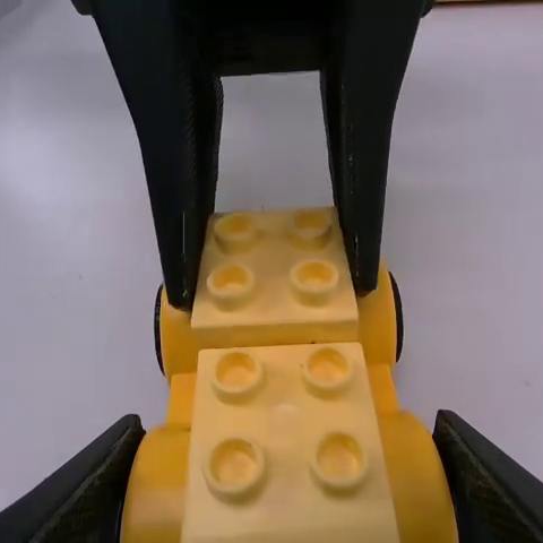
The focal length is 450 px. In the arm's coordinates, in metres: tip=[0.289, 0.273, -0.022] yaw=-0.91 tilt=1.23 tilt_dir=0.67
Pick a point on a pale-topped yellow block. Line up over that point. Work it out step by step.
Pale-topped yellow block: at (285, 468)
Spot straight below the gripper: (291, 439)
Offset right in the picture ≈ 0.000 m
Offset up in the picture ≈ -0.015 m
Picture right, in the arm's axes = (cos(yaw), sin(yaw)) = (cos(-0.91), sin(-0.91)) = (0.614, -0.790)
Picture up, in the arm's axes = (-sin(yaw), cos(yaw)) = (0.790, 0.614)
Move = offset right × picture right + offset up × picture up = 0.000 × (0.614, -0.790) + (-0.015) × (0.790, 0.614) = (-0.012, -0.009) m
Target = tip + move = (0.289, 0.273) + (-0.012, -0.009) = (0.277, 0.264) m
Length of the move = √((-0.012)² + (-0.009)²) = 0.015 m
Lined up before moving (within 0.02 m)? 0.015 < 0.02, so yes
